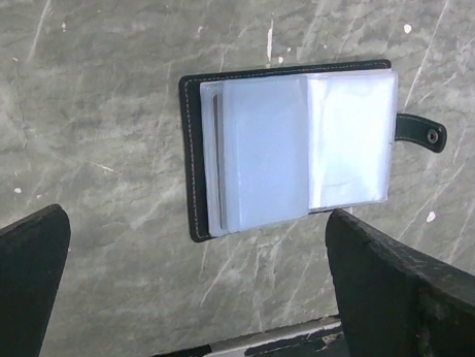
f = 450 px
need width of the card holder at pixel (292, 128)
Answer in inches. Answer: 3.9 in
